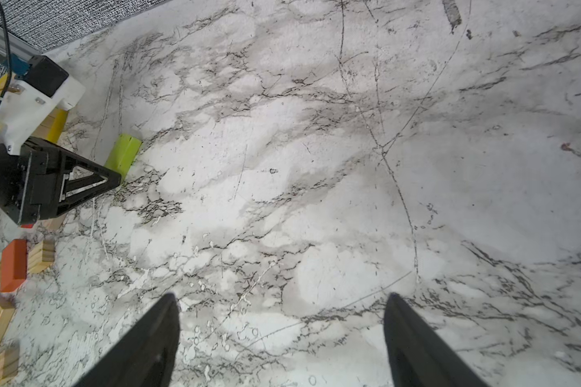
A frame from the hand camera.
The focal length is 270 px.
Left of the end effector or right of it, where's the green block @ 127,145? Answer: left
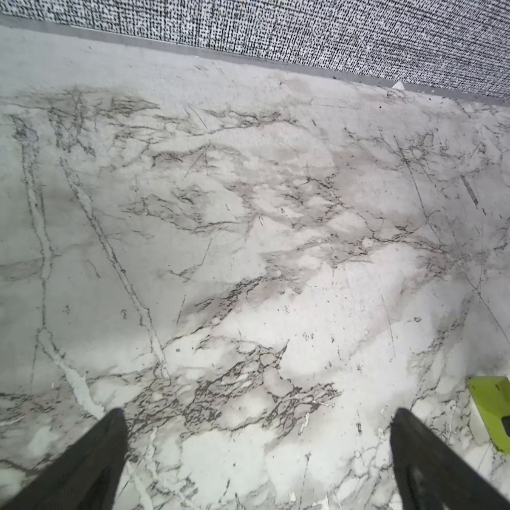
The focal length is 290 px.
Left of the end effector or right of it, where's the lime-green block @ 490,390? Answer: right
